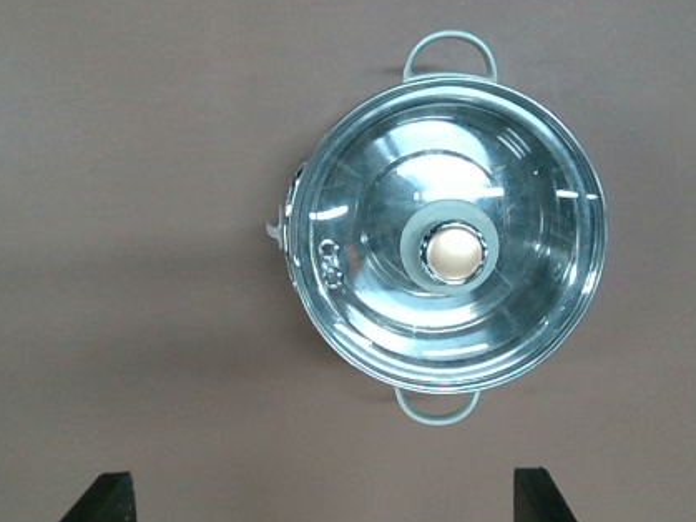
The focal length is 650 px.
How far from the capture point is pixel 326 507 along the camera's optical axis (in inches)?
26.02

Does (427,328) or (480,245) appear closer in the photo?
(480,245)

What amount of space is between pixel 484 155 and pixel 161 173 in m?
0.301

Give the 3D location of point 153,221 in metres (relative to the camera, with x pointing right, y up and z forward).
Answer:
(-0.185, 0.038, 0.620)

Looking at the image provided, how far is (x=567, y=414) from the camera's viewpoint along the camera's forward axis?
0.634m

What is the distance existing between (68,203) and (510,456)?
49.9cm

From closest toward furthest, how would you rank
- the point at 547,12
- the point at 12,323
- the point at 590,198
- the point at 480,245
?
the point at 480,245, the point at 590,198, the point at 547,12, the point at 12,323

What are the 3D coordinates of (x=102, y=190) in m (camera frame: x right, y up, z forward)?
(-0.233, 0.067, 0.616)

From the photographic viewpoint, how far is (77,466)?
26.15 inches

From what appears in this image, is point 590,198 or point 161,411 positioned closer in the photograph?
point 590,198

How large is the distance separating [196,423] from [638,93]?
0.530m

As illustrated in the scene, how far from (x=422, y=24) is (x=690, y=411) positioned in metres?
0.458

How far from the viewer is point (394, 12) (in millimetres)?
575

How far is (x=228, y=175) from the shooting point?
0.608 meters

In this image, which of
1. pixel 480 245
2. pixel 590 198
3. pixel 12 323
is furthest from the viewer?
pixel 12 323

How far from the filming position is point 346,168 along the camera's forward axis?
1.709 ft

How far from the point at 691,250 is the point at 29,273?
64.2cm

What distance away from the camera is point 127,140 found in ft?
1.989

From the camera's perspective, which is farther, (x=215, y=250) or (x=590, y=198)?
(x=215, y=250)

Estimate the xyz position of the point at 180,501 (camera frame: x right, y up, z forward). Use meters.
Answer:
(-0.171, -0.245, 0.666)

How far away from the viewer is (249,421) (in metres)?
0.651

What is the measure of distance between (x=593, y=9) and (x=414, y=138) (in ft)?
0.709

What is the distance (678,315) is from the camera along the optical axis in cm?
61.3
